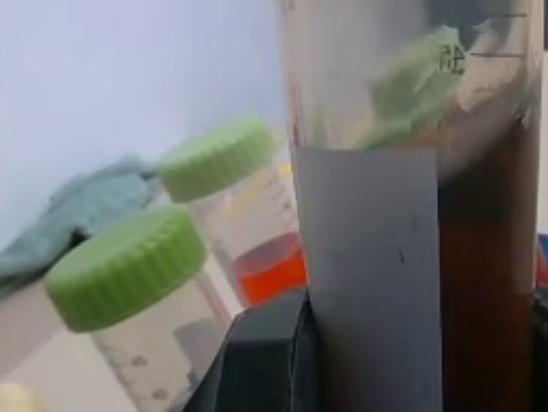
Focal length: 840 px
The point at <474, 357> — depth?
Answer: 7.8 cm
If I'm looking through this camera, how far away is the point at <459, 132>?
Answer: 7.4 cm
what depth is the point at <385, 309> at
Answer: 7.8 cm
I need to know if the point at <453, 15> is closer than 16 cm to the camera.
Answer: yes
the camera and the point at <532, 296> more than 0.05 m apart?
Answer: yes
